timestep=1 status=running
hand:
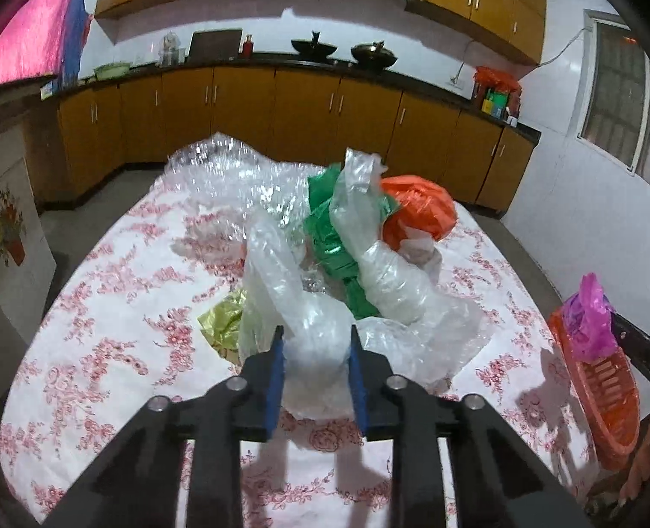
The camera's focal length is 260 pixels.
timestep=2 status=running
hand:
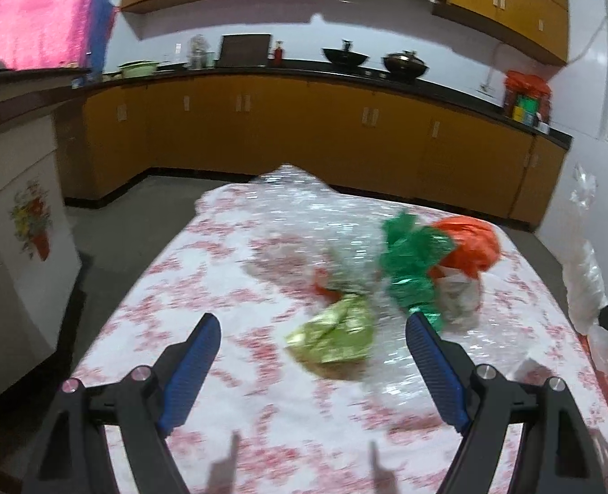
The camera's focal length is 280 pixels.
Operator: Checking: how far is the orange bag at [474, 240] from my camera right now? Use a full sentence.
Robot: As far as I can tell, the orange bag at [474, 240] is 20.5 cm from the camera.
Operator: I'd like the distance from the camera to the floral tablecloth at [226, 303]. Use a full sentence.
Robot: From the lens, the floral tablecloth at [226, 303] is about 25.2 cm away.
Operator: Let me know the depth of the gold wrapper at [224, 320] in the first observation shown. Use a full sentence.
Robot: Relative to the camera, the gold wrapper at [224, 320] in the first observation shown sits at a depth of 16.2 cm.
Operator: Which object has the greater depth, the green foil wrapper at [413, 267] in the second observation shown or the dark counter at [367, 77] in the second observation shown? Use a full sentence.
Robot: Between the green foil wrapper at [413, 267] in the second observation shown and the dark counter at [367, 77] in the second observation shown, the more distant from the lens is the dark counter.
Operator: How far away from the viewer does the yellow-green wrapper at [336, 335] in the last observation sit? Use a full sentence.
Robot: The depth of the yellow-green wrapper at [336, 335] in the last observation is 20.9 cm.
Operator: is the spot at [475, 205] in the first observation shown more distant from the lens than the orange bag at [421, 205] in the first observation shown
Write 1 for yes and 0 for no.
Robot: 1
